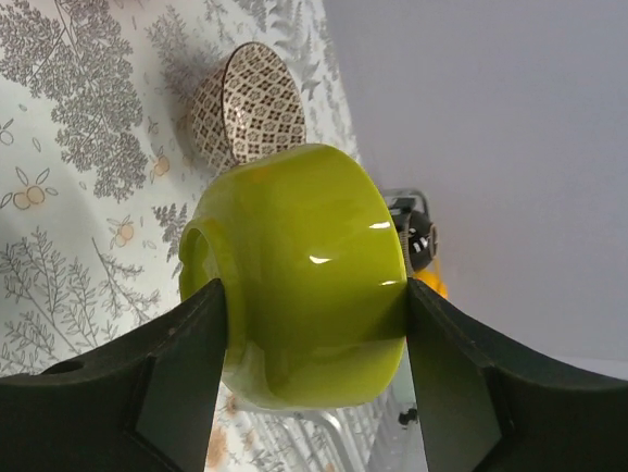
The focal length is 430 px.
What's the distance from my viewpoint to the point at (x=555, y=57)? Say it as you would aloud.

Five hundred fourteen millimetres.

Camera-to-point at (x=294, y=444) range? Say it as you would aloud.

Four hundred fifty-nine millimetres.

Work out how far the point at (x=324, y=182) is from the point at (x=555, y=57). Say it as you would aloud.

Five hundred thirteen millimetres.

